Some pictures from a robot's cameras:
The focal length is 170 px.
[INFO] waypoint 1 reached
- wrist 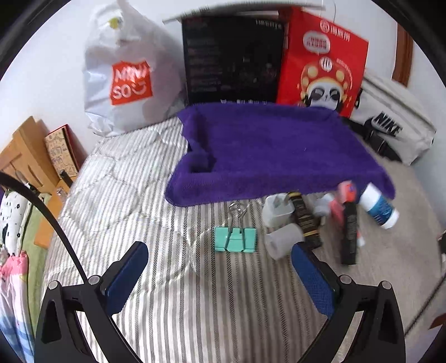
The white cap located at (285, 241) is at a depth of 15.2 cm.
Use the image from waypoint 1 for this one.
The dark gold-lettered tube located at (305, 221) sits 18.0 cm from the camera.
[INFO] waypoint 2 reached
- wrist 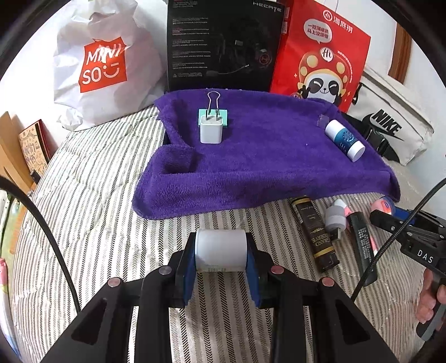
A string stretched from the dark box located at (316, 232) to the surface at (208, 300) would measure 11.0 cm.
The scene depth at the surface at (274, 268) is 7.5 cm.
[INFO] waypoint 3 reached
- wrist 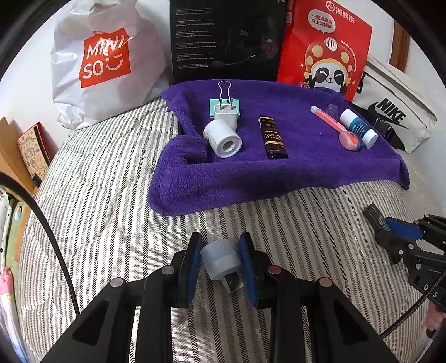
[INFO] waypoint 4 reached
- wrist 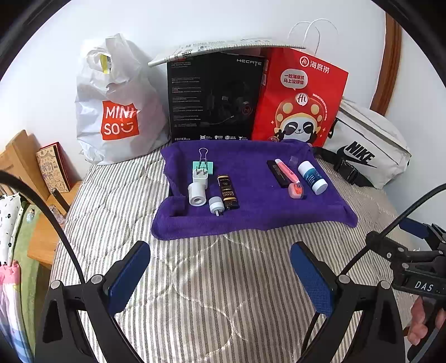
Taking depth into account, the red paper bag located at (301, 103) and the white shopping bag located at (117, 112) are 40.9 cm apart.
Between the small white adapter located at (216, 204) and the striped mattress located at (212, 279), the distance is 11.5 cm.
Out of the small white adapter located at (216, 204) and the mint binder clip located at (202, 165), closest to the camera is the small white adapter.
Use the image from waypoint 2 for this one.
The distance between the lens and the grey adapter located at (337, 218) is 13.3 cm.
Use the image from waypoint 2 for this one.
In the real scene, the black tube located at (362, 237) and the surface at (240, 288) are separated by 13.0 cm, point to point.
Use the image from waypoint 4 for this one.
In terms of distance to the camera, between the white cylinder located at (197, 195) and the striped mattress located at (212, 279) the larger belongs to the white cylinder.
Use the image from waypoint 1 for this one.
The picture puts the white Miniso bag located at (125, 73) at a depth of 21.2 cm.
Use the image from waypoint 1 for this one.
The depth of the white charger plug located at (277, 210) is 17.2 cm.
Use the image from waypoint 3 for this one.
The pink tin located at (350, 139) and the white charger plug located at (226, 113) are 18.2 cm apart.
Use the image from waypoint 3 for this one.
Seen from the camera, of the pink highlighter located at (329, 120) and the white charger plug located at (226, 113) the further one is the pink highlighter.
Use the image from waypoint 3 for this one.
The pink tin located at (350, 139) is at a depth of 18.5 cm.
